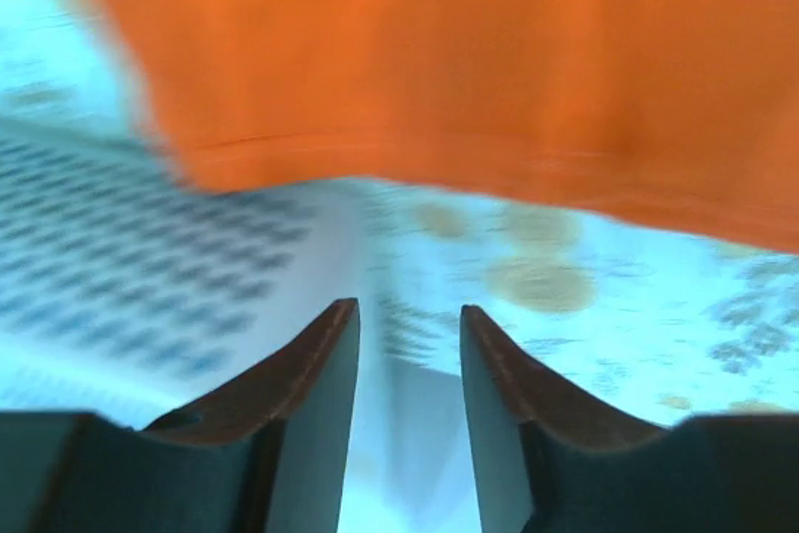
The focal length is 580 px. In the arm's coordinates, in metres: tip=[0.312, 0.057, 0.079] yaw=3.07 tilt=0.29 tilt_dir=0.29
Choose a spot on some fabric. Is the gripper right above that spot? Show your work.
Fabric: pixel (660, 56)
Where the gripper would land: (466, 129)
Gap right in the picture ≈ 0.048 m
Gap up in the picture ≈ 0.038 m
Picture right, in the arm's axes = (cos(yaw), sin(yaw)) = (cos(3.07), sin(3.07)) = (-0.997, 0.072)
Picture up, in the arm's axes = (-sin(yaw), cos(yaw)) = (-0.072, -0.997)
Move = gap right * picture right + gap up * picture up = 0.048 * (-0.997, 0.072) + 0.038 * (-0.072, -0.997) = (-0.051, -0.034) m
Target = tip + move = (0.312, 0.057) + (-0.051, -0.034) = (0.261, 0.023) m
Length of the move = sqrt((-0.051)^2 + (-0.034)^2) = 0.061 m
Lined up (within 0.02 m)? 0.061 >= 0.02, so no
